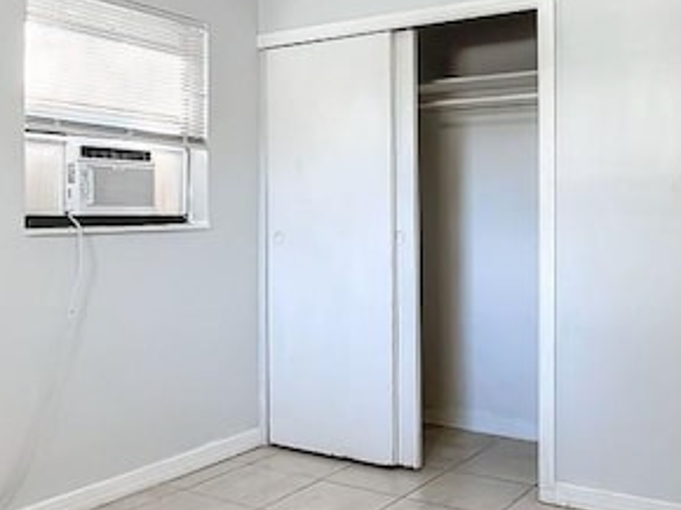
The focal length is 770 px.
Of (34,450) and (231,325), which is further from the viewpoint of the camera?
(231,325)

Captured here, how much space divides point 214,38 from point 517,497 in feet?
8.25

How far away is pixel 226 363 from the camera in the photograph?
3.86 m

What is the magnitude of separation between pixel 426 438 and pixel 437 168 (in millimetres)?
1500

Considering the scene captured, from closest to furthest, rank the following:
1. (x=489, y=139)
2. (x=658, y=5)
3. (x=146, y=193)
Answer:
(x=658, y=5), (x=146, y=193), (x=489, y=139)

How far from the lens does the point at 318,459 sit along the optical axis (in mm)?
3863

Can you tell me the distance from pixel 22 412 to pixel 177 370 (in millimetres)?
772

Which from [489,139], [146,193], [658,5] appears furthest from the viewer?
[489,139]

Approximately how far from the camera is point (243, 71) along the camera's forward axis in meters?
3.90

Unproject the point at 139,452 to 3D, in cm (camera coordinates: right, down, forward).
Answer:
(-87, 85, 343)

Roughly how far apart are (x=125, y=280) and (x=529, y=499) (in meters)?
1.94

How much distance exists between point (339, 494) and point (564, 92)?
76.3 inches

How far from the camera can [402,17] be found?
3494 mm

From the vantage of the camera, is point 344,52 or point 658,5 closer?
point 658,5

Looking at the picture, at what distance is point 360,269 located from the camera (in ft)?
12.2

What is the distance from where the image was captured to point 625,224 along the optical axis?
299 cm

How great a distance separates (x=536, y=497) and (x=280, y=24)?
2.54m

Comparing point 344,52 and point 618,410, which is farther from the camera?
point 344,52

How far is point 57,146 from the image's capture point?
3080 millimetres

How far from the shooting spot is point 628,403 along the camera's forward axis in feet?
9.89

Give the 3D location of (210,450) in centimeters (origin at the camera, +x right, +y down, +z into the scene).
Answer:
(-62, 93, 377)

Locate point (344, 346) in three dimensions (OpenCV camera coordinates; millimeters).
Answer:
(22, 446, 3809)

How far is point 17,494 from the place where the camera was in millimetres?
2962
